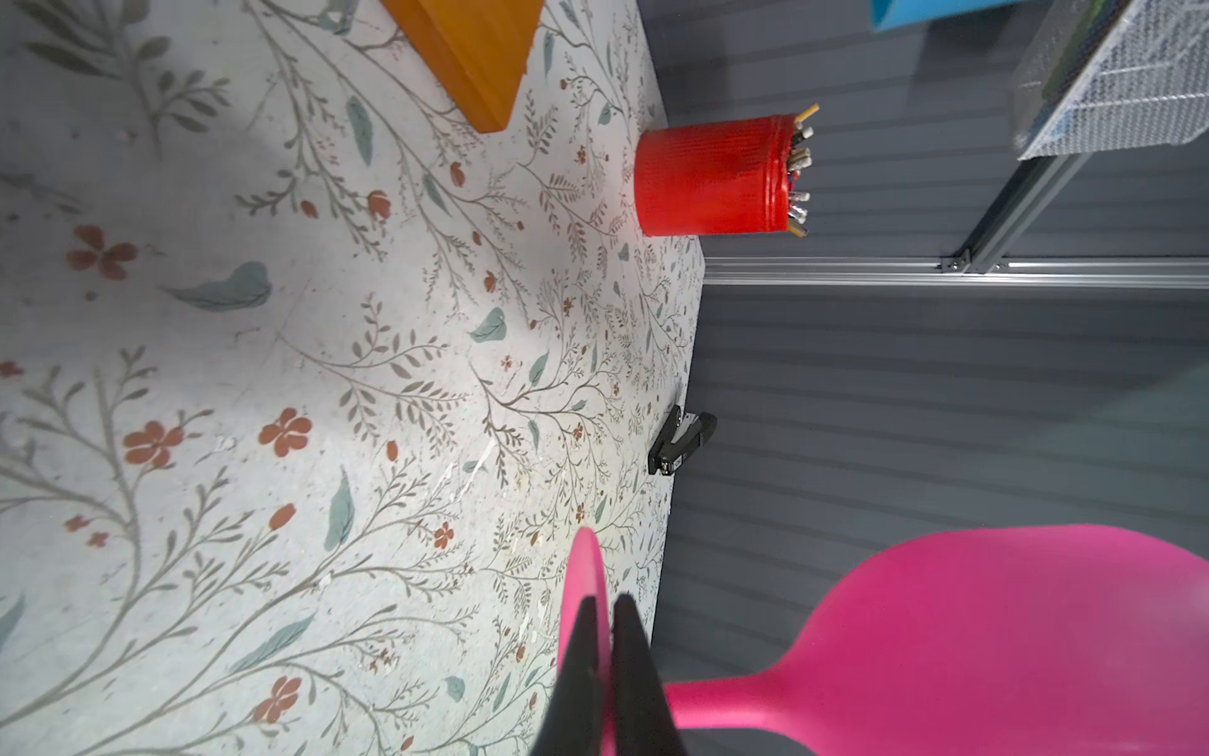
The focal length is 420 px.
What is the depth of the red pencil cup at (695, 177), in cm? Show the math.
True span ≈ 14.7 cm
Edges: (635, 180), (786, 173)
Apparent span = sqrt((786 - 635)^2 + (180 - 173)^2) = 151 px
Distance = focal length * true span / apparent span = 420 * 14.7 / 151 = 40.9 cm
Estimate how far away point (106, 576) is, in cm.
11.6
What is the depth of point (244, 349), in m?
0.14
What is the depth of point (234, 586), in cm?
14.4
